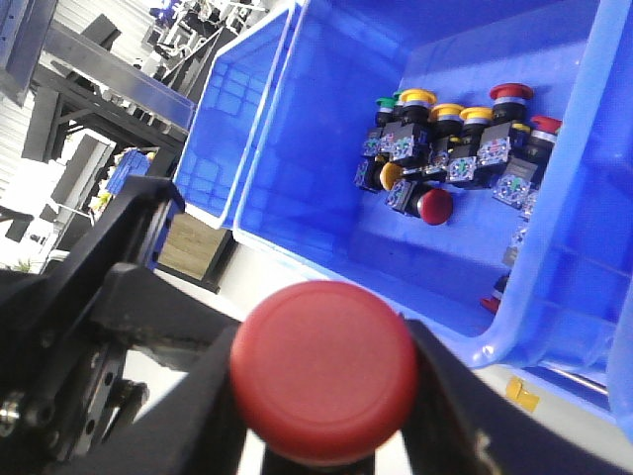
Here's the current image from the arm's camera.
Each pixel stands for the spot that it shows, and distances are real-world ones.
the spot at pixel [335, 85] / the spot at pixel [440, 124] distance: 163 millimeters.
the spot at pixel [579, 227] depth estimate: 226 millimeters.
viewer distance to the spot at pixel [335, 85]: 615 millimeters.
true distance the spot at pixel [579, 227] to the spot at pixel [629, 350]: 68 millimeters.
